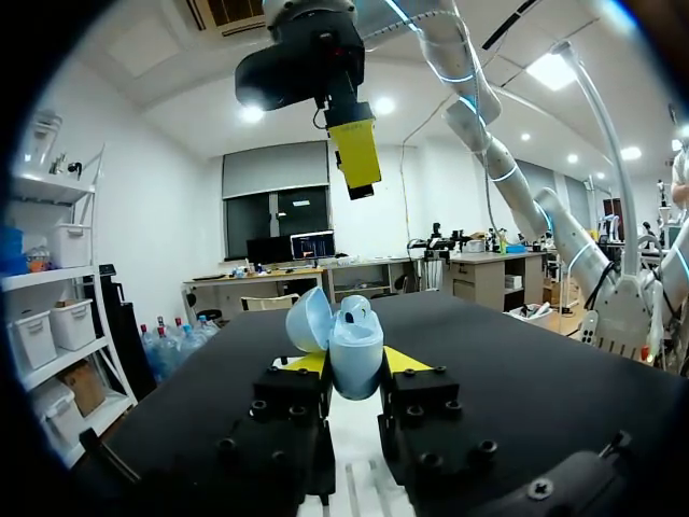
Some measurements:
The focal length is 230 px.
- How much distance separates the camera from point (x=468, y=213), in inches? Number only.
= 114.7
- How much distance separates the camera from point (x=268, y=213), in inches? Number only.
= 116.8
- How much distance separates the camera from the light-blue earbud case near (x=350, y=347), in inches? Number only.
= 3.4
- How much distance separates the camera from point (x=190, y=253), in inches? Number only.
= 90.4
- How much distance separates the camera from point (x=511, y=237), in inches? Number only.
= 115.6
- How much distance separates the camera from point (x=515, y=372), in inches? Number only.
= 8.6
